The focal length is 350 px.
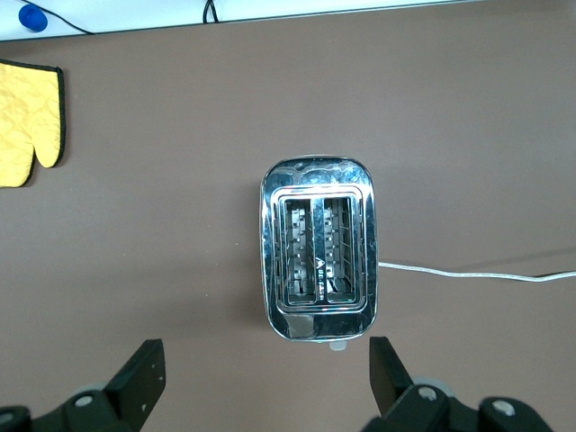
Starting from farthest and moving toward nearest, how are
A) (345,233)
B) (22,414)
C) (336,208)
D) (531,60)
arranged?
1. (531,60)
2. (336,208)
3. (345,233)
4. (22,414)

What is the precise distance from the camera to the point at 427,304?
2.084 feet

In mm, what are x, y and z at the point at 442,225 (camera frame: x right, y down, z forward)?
(277, 15, 632)

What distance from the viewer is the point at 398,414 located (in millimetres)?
95

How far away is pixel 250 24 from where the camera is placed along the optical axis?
628 millimetres

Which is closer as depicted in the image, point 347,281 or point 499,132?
point 347,281

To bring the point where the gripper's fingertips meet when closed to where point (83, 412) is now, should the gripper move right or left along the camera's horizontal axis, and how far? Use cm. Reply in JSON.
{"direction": "left", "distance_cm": 4.8}

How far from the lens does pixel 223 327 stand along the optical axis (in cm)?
64.0

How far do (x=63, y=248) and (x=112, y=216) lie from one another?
0.359 ft

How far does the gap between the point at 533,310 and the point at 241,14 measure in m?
0.76

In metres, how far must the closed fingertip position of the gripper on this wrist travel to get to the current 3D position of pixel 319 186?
0.31

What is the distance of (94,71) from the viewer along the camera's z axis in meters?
0.63

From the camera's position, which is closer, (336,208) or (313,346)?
(336,208)

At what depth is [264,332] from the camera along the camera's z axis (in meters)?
0.64

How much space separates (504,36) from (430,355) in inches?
23.49

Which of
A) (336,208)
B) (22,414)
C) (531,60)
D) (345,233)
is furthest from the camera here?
(531,60)

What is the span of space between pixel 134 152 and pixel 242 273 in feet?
0.97

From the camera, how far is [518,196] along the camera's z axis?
0.63 meters

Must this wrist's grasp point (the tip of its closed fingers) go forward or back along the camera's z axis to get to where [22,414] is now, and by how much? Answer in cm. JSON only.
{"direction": "back", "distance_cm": 6.5}

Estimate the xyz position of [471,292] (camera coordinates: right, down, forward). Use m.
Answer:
(0.331, 0.137, 0.634)

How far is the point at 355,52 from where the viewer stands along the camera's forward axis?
0.63 metres

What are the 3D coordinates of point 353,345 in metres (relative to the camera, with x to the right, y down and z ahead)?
(0.116, 0.235, 0.638)

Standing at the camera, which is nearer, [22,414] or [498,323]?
[22,414]

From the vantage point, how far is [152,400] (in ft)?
0.45

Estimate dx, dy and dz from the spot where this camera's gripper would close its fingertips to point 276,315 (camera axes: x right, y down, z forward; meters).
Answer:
(-0.007, 0.069, 0.295)

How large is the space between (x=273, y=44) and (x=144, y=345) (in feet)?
2.00

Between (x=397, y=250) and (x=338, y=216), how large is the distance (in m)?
0.17
